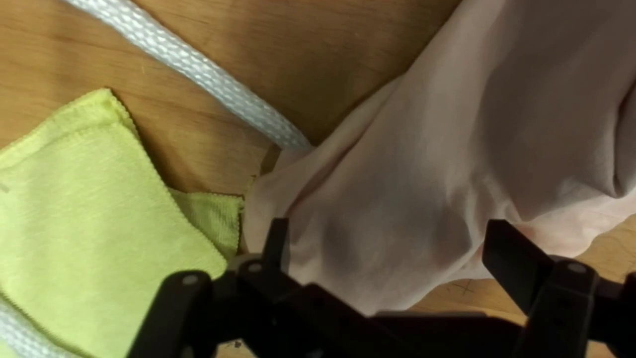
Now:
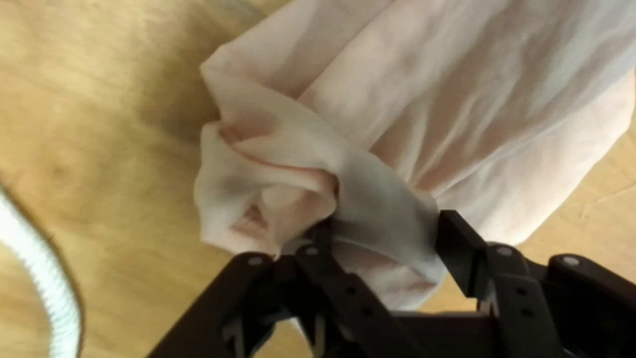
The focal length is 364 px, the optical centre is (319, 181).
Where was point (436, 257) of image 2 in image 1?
moved
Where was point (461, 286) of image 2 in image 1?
on the gripper
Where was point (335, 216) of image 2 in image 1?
moved
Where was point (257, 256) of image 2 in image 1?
on the gripper
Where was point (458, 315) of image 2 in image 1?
on the gripper
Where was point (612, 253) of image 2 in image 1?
out of view
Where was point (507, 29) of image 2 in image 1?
out of view
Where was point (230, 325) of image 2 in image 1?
on the gripper
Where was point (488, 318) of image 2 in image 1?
on the gripper
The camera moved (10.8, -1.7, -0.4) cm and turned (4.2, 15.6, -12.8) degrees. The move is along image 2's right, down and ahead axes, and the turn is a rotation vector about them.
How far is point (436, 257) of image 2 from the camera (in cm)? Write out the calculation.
In image 1: it moved, so can't triangulate
Estimated depth ≈ 16.6 cm
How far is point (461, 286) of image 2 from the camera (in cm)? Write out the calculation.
In image 1: it moves with the camera, so can't triangulate
Estimated depth ≈ 14.0 cm
